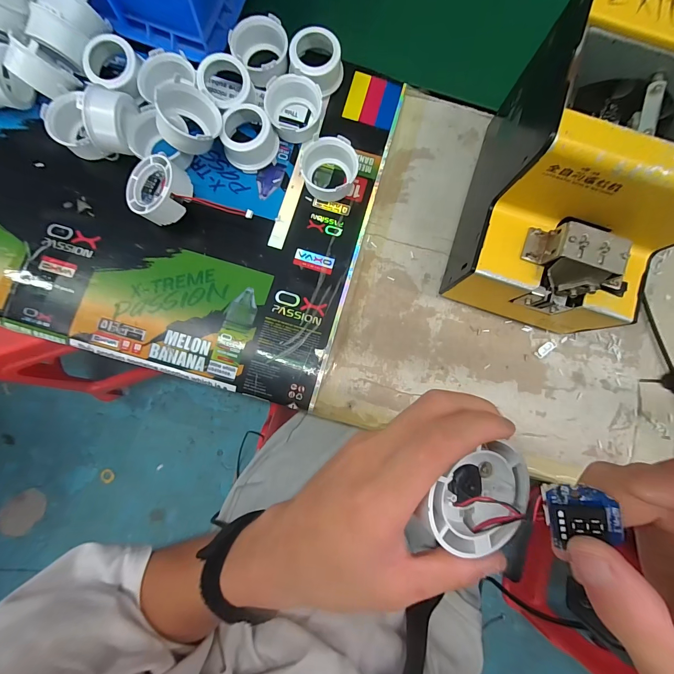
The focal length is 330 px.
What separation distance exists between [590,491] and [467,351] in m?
0.204

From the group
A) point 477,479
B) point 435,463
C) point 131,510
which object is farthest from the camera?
point 131,510

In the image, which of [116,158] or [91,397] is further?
[91,397]

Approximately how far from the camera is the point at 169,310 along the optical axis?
0.983 feet

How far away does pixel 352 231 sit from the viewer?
1.067 feet

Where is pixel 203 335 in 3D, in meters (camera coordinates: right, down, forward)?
(-0.120, -0.002, 0.297)

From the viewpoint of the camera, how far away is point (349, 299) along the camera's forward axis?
314 mm

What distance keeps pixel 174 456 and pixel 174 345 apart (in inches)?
33.06

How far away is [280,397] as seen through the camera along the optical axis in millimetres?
295

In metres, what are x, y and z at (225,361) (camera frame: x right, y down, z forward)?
(-0.100, 0.022, 0.296)

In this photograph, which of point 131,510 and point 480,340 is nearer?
point 480,340

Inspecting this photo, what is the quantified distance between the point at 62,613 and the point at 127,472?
2.975 feet

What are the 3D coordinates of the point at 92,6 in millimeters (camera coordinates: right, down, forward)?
(-220, -297, 297)

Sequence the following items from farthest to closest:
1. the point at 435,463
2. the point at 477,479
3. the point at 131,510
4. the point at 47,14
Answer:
the point at 131,510, the point at 47,14, the point at 477,479, the point at 435,463

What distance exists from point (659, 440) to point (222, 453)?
3.158ft

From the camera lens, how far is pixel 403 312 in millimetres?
316

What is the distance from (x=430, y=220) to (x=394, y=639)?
16.24 inches

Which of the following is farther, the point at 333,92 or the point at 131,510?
the point at 131,510

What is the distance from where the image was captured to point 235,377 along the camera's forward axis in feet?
0.970

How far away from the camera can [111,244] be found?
12.05 inches

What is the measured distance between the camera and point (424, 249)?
326 millimetres

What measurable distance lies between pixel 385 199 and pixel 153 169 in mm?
214

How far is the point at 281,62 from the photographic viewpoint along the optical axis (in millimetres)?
317
